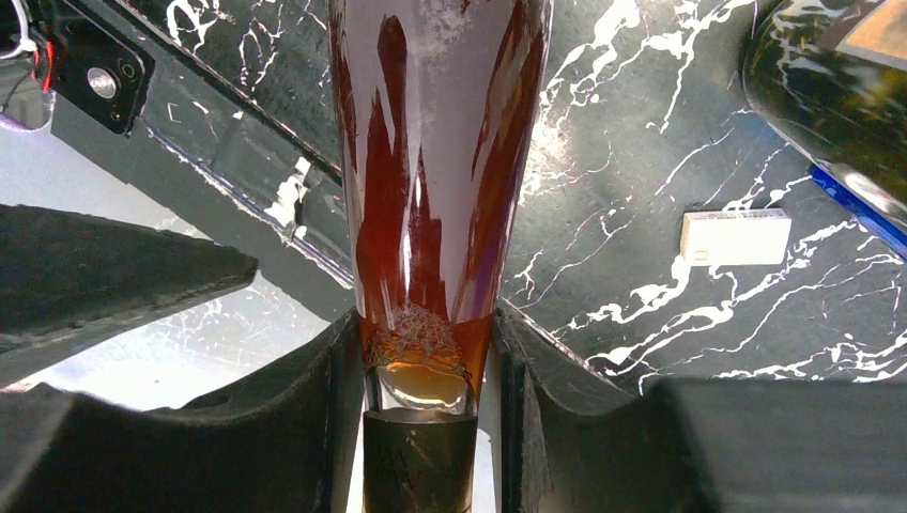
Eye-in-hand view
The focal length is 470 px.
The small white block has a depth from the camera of 27.7 cm.
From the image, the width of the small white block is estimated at 3.4 cm.
